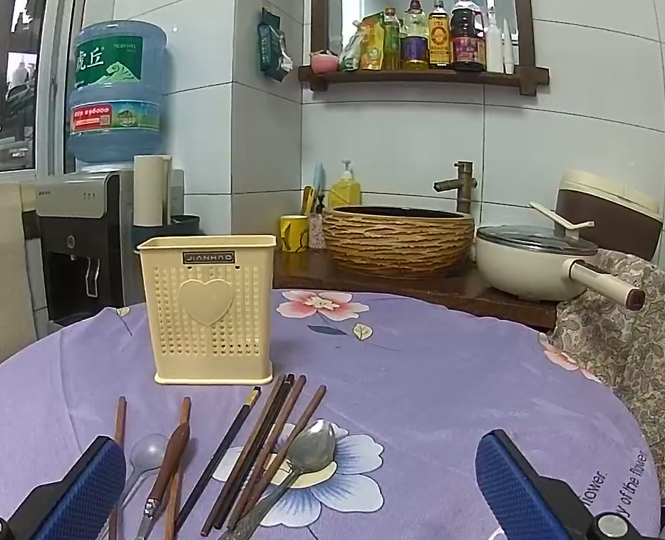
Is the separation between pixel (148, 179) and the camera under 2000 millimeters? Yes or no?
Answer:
yes
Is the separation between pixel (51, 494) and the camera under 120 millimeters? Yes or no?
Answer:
yes
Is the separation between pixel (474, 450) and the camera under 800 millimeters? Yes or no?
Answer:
yes
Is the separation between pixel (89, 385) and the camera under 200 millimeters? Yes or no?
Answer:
no
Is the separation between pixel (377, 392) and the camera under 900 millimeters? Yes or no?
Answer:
yes
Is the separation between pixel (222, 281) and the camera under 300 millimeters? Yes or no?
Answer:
no
